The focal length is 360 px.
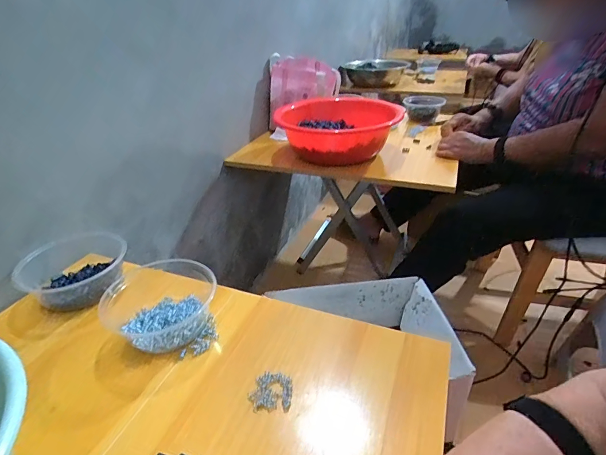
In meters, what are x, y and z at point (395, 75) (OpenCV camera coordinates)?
(0.428, -0.701, 1.681)

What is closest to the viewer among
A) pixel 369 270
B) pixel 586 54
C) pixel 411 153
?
pixel 586 54

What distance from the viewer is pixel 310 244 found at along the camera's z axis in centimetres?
137.2

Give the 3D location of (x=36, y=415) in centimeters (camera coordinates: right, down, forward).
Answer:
(-28.5, 20.0, 38.9)

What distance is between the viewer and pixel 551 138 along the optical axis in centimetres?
78.2

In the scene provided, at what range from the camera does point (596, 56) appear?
714 millimetres

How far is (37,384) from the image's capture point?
42.0cm

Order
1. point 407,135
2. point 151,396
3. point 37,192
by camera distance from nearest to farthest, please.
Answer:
point 151,396, point 37,192, point 407,135

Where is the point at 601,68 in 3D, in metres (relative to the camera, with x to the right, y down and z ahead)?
(0.578, -0.309, 0.706)

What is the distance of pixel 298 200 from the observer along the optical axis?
5.112 ft

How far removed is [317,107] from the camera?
1.077 m

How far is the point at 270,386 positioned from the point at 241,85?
1.006m

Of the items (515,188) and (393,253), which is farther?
(393,253)

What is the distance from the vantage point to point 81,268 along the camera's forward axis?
591 millimetres

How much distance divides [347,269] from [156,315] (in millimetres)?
987

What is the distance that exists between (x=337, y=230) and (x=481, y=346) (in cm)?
68.6

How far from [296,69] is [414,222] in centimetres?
71.0

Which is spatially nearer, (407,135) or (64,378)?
(64,378)

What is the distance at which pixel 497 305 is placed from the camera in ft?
3.833

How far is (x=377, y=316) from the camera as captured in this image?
91.3 cm

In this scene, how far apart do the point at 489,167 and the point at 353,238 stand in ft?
2.301

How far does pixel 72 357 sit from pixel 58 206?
24.5 cm

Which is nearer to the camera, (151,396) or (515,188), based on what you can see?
(151,396)
